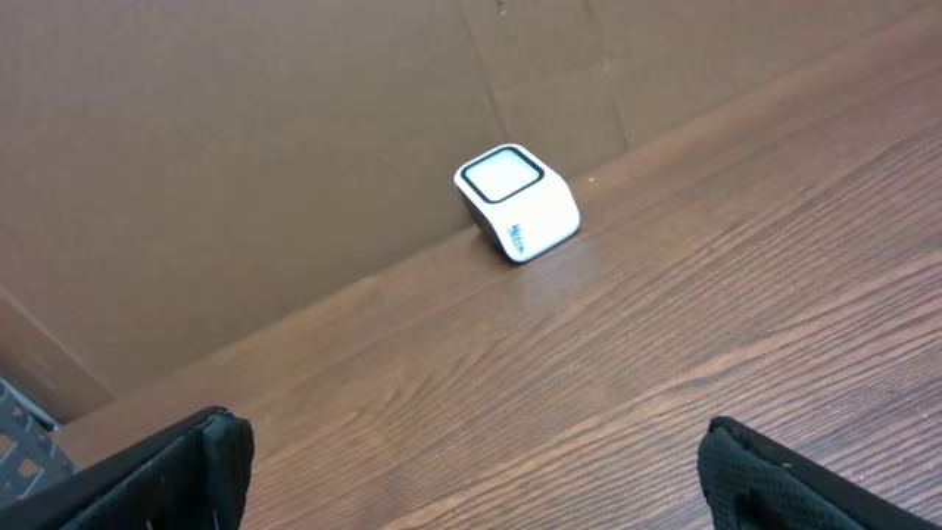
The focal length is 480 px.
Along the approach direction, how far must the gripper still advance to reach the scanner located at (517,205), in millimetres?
388
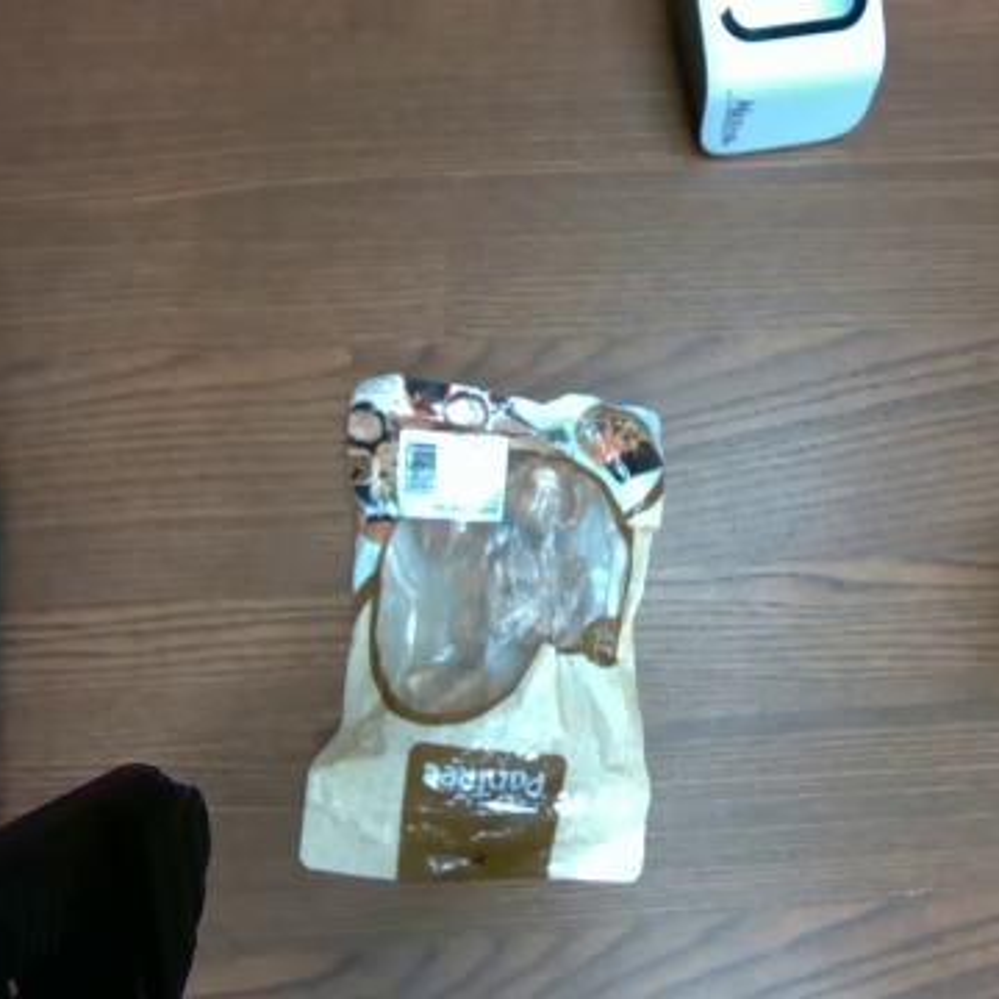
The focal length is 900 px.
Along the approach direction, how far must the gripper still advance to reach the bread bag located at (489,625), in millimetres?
283
